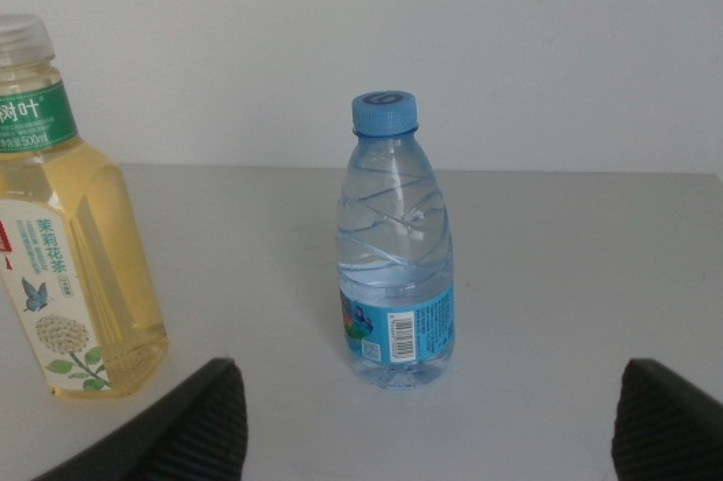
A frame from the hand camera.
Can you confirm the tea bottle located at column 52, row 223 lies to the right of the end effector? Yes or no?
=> no
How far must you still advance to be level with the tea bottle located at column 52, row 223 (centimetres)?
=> 17.9 cm
